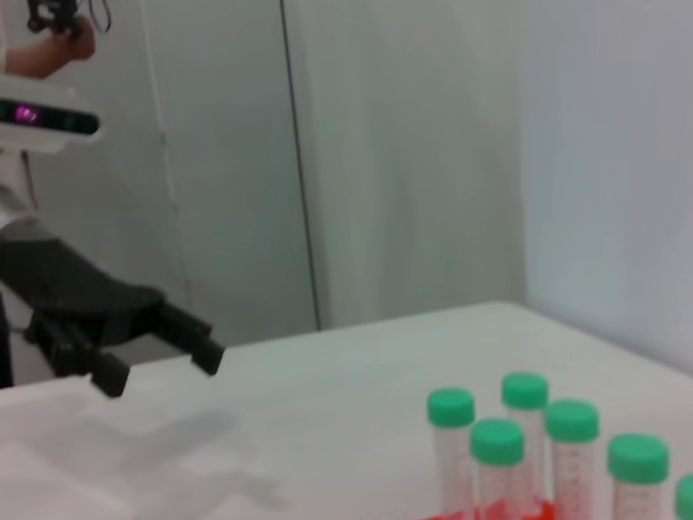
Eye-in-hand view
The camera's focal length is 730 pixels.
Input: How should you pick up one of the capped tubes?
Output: Grip it gently by its cap or upper body and lift it straight up, keeping it upright and clear of its neighbours.
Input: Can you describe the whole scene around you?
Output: A white tabletop stands in front of pale panels, with clear, green-capped tubes grouped at the lower right and something red around their lower parts. On the left, a black two-fingered gripper reaches over the table, below a white device with a dark strip and a purple glow. At the top left, someone's hand holds a dark object.
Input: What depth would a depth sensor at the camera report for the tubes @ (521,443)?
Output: Approximately 30 cm
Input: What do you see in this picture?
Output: A dark robot gripper hangs over a white table on the left, with a group of clear tubes with green caps at the lower right.
